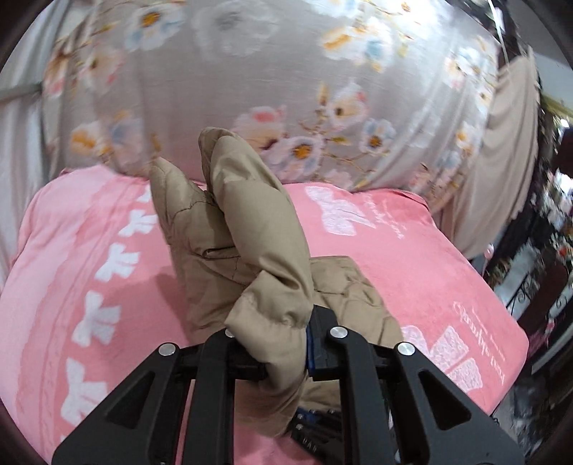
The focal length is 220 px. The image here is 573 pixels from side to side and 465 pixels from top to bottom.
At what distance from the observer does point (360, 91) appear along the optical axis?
593 millimetres

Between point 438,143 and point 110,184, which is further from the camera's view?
point 438,143

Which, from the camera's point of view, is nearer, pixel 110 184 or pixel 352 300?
pixel 352 300

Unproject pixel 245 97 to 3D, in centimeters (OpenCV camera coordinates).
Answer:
(-11.0, -36.2, 50.6)

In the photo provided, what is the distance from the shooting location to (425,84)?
57.8 cm

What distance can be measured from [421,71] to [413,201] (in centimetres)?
58.0

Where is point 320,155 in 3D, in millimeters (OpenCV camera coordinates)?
(122, -277, 756)

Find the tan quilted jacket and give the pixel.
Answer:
[250,250]

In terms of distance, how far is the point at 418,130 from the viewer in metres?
0.717

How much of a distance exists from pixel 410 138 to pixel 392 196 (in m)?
0.270

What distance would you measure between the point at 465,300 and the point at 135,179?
1.116m

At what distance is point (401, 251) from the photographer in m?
0.620

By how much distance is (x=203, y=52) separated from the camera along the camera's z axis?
0.388 m

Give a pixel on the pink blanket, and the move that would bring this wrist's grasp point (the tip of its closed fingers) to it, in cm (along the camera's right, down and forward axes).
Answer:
[412,272], offset (35.6, 7.9, 41.4)

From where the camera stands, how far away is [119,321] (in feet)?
0.900

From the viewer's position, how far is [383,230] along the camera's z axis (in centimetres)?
70.0

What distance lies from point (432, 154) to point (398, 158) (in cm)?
19.5

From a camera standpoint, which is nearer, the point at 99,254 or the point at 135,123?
the point at 99,254

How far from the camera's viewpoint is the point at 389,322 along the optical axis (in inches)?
13.00
